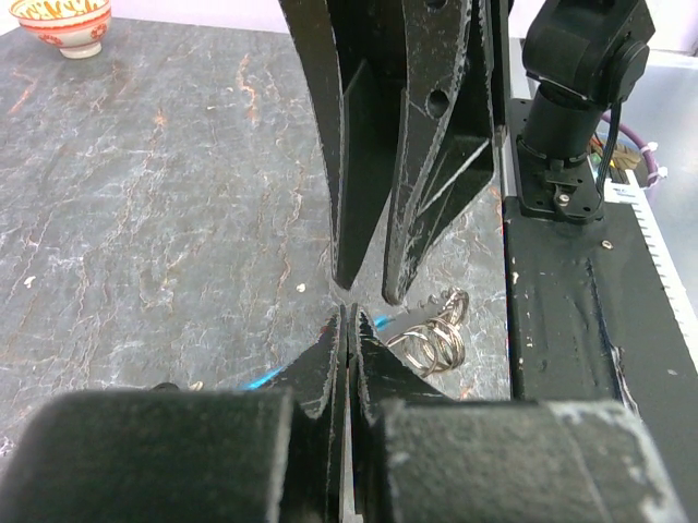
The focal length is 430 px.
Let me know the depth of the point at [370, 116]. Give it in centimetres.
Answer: 17.9
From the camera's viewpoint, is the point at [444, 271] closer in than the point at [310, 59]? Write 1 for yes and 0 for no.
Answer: 0
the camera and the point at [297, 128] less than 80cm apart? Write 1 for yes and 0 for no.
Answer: 1
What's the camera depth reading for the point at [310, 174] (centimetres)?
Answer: 40.5
